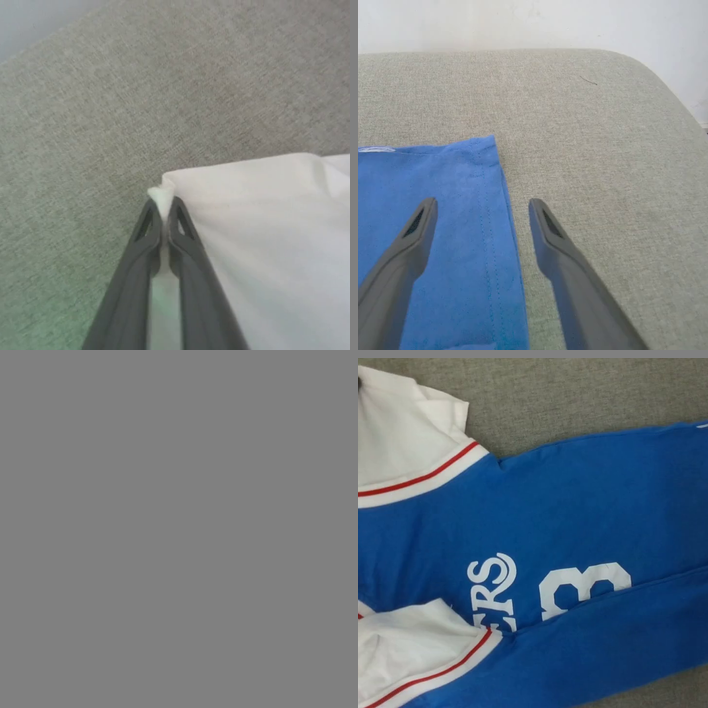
Is it point (x=573, y=85) or the hem near (x=495, y=228) that's closer to the camera? The hem near (x=495, y=228)
What's the depth of point (x=554, y=152) in this frame? Answer in millimeters. A rough figure will do. 205 mm
Is point (x=361, y=177) further away from the camera than point (x=373, y=31)? Write 1 for yes and 0 for no. 0
